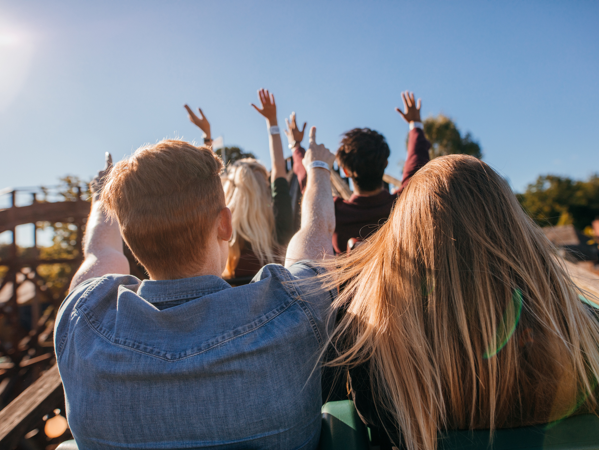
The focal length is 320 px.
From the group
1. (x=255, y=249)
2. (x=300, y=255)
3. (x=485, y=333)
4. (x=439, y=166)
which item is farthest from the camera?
(x=255, y=249)

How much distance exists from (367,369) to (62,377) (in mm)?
868

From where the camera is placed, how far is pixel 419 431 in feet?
2.80

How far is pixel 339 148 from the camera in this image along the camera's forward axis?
7.33 feet

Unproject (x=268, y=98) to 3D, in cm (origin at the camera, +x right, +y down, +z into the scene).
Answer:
(-24, -100, 256)

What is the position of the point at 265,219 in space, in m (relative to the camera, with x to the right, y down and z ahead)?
(-0.23, -0.04, 2.18)

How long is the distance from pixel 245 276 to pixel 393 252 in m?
1.28

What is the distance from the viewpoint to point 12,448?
1361 millimetres

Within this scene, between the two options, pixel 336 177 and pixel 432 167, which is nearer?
pixel 432 167

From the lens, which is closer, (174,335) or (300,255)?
(174,335)

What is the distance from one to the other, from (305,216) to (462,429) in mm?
935

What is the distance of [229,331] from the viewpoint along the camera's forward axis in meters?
0.85

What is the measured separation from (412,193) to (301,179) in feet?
4.30

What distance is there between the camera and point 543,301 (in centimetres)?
86

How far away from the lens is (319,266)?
3.66ft

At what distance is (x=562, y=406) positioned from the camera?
2.71ft

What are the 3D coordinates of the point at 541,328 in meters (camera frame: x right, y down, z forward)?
(0.64, 0.28, 0.85)

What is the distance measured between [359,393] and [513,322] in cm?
49

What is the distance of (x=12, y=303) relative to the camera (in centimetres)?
617

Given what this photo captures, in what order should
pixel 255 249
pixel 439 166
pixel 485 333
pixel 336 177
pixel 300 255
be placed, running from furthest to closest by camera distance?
pixel 336 177 > pixel 255 249 > pixel 300 255 > pixel 439 166 > pixel 485 333

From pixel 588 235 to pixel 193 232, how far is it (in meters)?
42.1

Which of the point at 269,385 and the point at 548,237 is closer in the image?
the point at 269,385

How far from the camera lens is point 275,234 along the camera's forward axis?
86.4 inches
